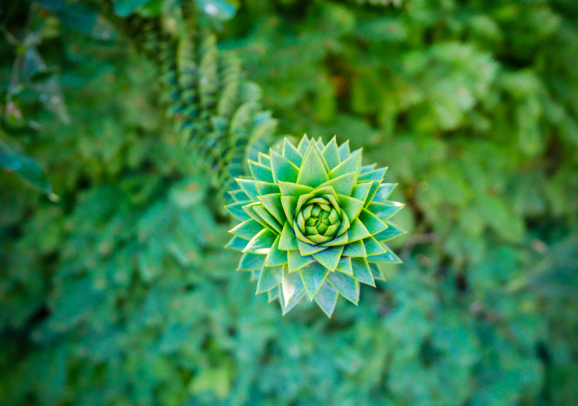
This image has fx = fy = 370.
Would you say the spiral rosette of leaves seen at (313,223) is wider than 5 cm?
Yes
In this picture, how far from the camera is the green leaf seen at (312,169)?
Maybe 17.7 cm.
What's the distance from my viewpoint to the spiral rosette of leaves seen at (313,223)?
Looks like 17.8 cm.
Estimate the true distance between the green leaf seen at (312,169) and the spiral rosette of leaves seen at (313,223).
approx 2.6 cm
